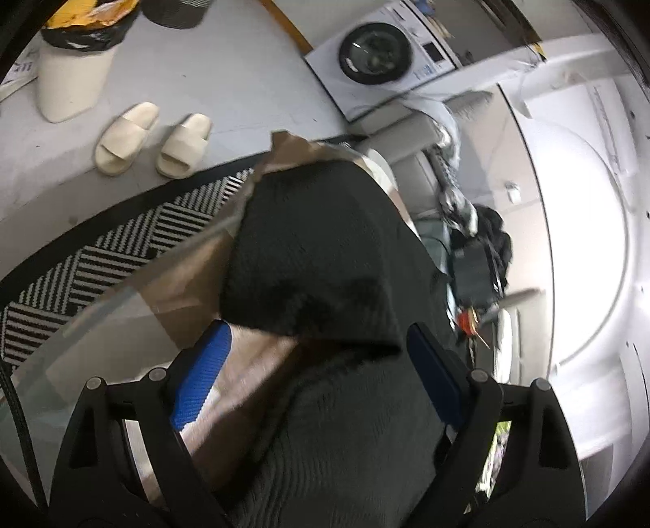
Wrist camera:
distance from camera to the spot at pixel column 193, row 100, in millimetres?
Around 720 mm.

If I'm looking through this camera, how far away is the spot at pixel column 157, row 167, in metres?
Around 0.57 m.

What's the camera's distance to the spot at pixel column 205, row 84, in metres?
Around 0.77 m.

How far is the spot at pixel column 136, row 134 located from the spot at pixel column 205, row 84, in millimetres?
Around 480 mm.

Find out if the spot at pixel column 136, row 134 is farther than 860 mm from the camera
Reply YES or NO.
NO.

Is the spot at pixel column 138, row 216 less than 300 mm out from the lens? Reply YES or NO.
NO.

